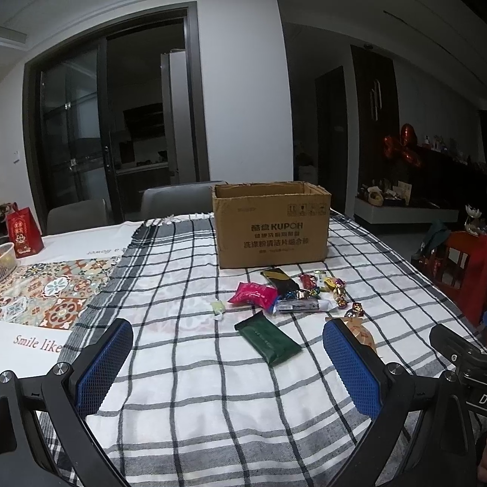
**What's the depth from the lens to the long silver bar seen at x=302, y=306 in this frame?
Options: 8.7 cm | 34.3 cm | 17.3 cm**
34.3 cm

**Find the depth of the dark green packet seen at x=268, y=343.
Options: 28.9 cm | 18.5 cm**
28.9 cm

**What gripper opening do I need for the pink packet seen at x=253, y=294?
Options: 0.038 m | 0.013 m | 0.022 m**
0.038 m

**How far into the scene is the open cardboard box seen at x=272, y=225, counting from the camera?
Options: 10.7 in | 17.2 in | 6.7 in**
17.2 in

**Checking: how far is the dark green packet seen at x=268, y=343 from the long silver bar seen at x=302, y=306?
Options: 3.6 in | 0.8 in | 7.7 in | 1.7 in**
3.6 in

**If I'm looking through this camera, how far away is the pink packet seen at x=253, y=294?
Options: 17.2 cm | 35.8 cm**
35.8 cm

